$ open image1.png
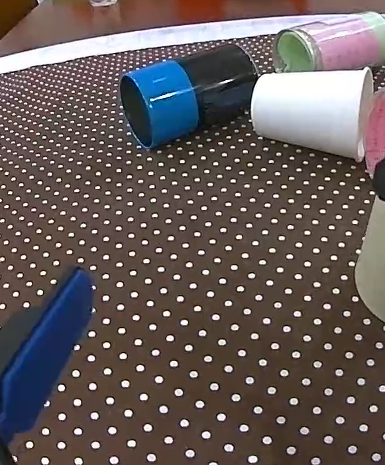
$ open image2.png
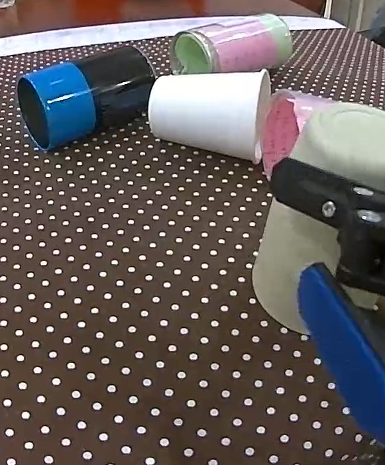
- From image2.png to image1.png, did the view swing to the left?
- Yes
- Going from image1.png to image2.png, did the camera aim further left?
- No
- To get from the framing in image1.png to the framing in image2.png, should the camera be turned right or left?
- Right
